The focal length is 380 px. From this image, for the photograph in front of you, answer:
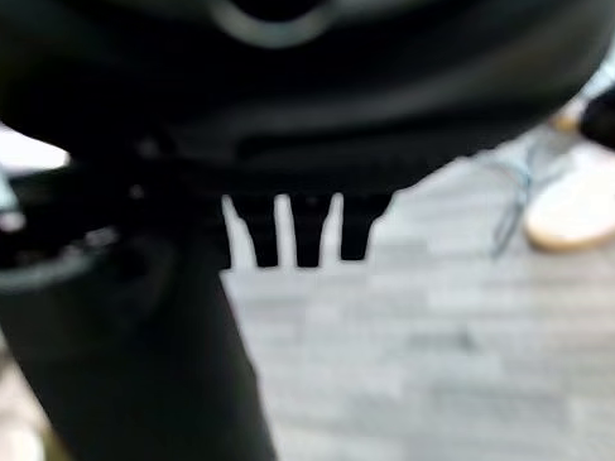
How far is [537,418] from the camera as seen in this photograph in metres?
0.46

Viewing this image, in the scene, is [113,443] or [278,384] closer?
[113,443]

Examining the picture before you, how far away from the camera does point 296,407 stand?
0.61 metres

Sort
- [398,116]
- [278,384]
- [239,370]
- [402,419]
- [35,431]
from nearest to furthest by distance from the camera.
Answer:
[398,116] → [239,370] → [35,431] → [402,419] → [278,384]

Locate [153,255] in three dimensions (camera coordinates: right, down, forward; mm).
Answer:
(-28, 5, 68)

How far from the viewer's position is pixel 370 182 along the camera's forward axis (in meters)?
0.07

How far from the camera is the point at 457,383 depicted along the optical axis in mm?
519

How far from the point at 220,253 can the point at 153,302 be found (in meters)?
0.02

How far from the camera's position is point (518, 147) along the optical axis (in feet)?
2.19

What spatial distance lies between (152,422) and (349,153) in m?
0.07

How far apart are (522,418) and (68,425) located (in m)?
0.55

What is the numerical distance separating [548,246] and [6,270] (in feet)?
2.10

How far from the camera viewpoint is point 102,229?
0.07 meters

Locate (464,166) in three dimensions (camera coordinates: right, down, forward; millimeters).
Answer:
(280, -114, 701)

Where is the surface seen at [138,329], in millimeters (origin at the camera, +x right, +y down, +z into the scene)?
(-31, 18, 68)

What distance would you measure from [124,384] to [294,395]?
0.60 metres

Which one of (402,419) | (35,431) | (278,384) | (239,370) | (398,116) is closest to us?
(398,116)

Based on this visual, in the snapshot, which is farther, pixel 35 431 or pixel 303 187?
pixel 35 431

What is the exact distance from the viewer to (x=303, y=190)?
7.2cm

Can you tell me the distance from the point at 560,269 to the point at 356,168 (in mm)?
590

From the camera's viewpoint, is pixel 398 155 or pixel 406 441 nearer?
pixel 398 155

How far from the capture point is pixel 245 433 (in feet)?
0.29

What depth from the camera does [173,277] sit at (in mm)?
71
